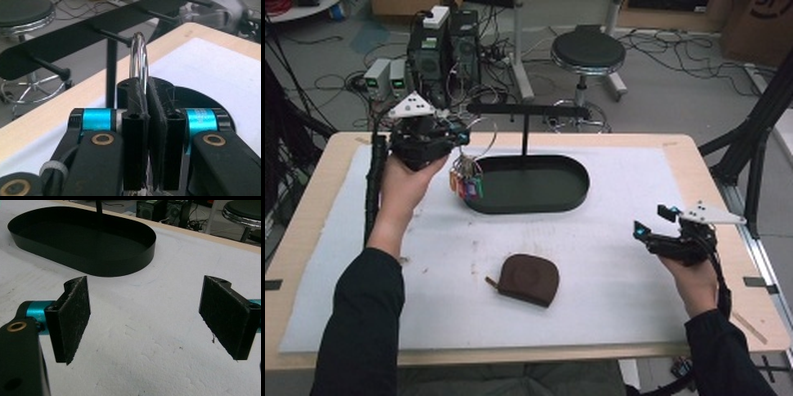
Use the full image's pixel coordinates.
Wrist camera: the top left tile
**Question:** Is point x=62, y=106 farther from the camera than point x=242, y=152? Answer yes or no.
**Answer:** Yes.

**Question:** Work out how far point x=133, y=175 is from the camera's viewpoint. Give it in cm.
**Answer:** Roughly 8.9 centimetres.

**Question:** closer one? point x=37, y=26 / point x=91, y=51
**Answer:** Point x=37, y=26.

